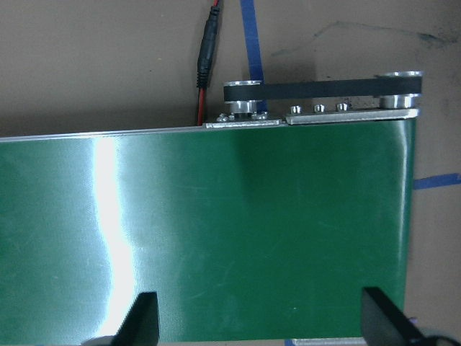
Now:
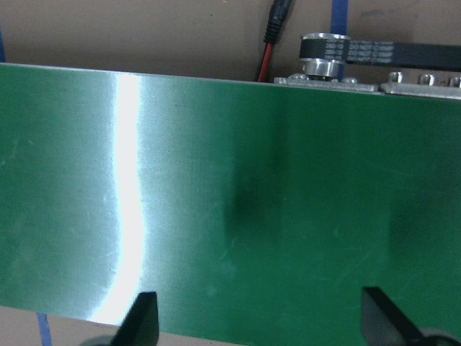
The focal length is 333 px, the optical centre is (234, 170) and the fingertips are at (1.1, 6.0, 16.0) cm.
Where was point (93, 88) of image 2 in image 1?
[71, 152]
